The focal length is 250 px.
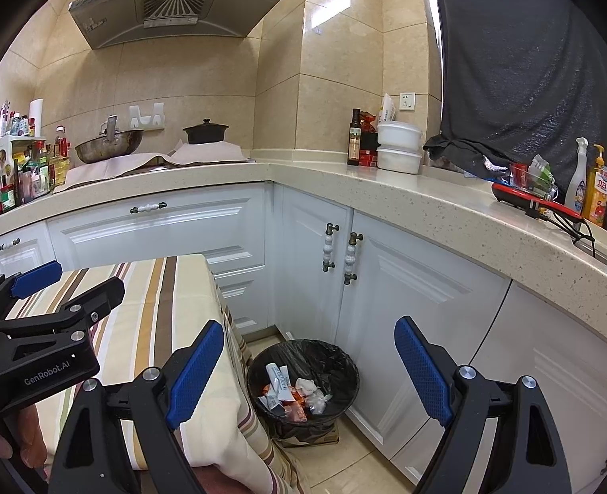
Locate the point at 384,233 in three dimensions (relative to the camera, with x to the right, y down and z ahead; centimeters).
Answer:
(15.1, -2.6, 43.8)

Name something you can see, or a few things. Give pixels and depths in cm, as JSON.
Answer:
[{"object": "floor bin", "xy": [305, 349], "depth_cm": 63.8}, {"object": "trash", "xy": [293, 393], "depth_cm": 52.4}]

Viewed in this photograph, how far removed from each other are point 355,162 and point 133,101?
112.1cm

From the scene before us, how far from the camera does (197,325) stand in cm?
35.6

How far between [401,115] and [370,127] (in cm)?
19.1

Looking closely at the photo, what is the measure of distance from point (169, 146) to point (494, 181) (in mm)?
1425

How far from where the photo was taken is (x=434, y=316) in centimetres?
35.9

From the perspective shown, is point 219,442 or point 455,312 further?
point 455,312

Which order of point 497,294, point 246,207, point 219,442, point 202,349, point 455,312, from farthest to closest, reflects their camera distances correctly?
point 246,207
point 455,312
point 497,294
point 219,442
point 202,349

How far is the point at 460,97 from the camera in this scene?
2.378 feet

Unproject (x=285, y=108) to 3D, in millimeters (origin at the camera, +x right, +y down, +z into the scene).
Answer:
(-75, -569, 890)

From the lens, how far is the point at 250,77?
1.096 m

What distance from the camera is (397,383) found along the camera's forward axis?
44.5 centimetres

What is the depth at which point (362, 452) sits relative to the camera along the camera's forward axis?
57.6 centimetres

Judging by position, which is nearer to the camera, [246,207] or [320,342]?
[320,342]

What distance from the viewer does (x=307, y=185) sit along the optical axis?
1.943 ft

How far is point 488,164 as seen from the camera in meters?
0.638

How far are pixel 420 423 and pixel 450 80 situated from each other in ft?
4.068
